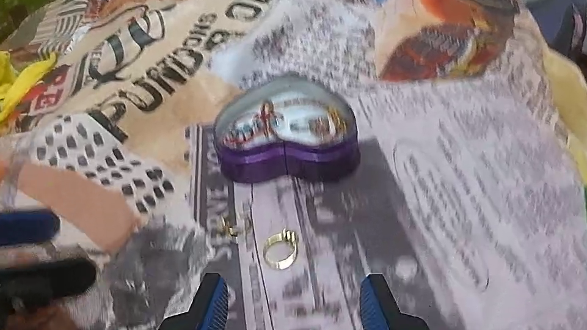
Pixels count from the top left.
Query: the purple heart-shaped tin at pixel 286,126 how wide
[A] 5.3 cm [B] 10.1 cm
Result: B
